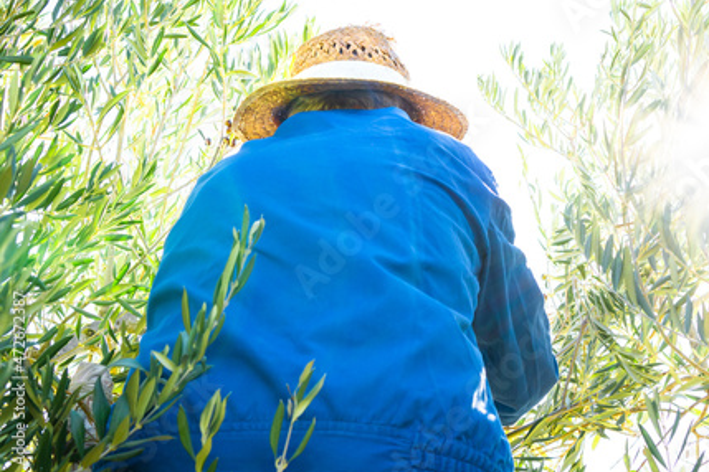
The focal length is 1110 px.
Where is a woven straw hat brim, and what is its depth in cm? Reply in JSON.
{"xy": [285, 91], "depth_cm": 156.4}
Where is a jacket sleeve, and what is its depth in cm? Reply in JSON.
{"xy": [513, 324], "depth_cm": 139.9}
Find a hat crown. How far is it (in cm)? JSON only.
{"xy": [347, 50], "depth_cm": 162.7}
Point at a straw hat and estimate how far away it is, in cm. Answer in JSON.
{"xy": [344, 75], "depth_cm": 152.4}
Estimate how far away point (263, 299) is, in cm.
120.3
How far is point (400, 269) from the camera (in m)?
1.23
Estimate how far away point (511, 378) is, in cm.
140.8
